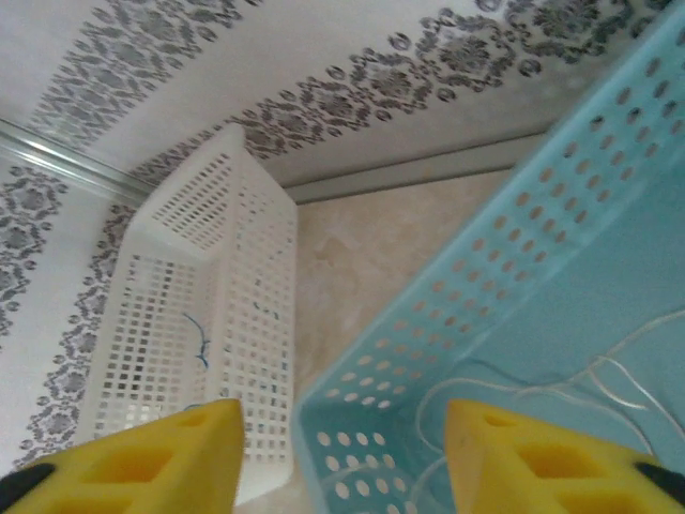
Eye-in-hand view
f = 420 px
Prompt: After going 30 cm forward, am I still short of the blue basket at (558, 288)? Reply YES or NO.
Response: NO

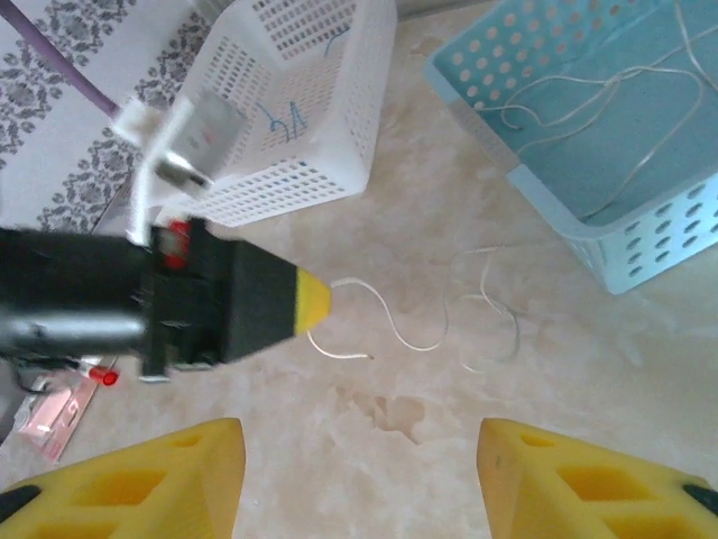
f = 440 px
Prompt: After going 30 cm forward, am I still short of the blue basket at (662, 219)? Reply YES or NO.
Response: NO

